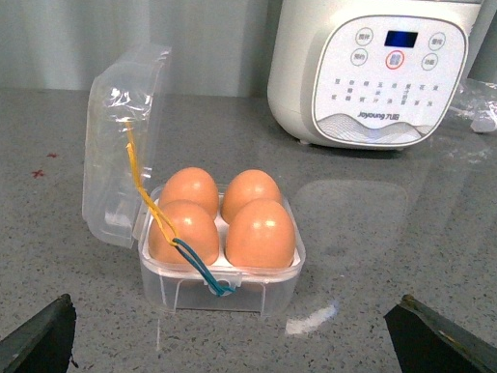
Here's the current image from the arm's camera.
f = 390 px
alignment move for the box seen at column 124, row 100?
A) 0.041 m to the right and 0.033 m down B) 0.041 m to the left and 0.033 m down C) 0.041 m to the right and 0.033 m up D) 0.041 m to the left and 0.033 m up
Answer: D) 0.041 m to the left and 0.033 m up
Give me the depth of the box.
A) 0.072 m B) 0.168 m C) 0.258 m D) 0.110 m
Answer: B) 0.168 m
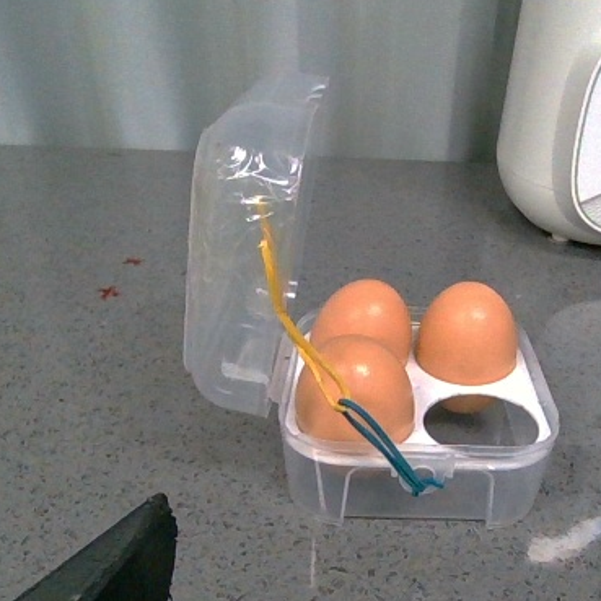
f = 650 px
alignment move for the box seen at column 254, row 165?
A) 0.041 m to the right and 0.034 m up B) 0.041 m to the left and 0.034 m up C) 0.041 m to the right and 0.034 m down D) 0.041 m to the left and 0.034 m down
Answer: B) 0.041 m to the left and 0.034 m up
Give me the depth of the box.
A) 0.167 m B) 0.898 m C) 0.512 m D) 0.292 m
Answer: A) 0.167 m
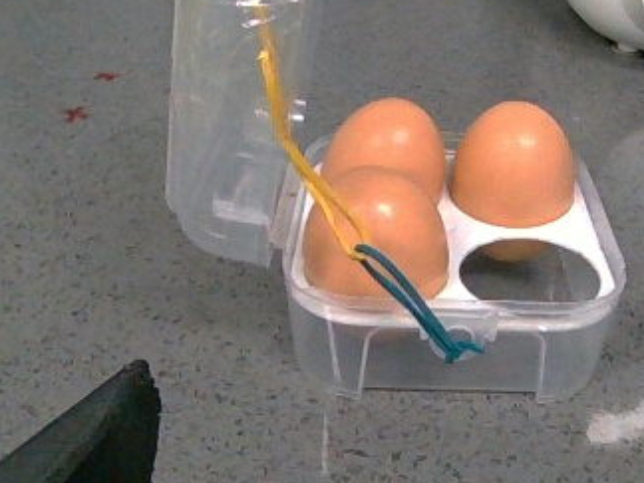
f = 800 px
Give me the depth of the box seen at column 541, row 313.
A) 0.102 m B) 0.218 m C) 0.469 m
Answer: B) 0.218 m
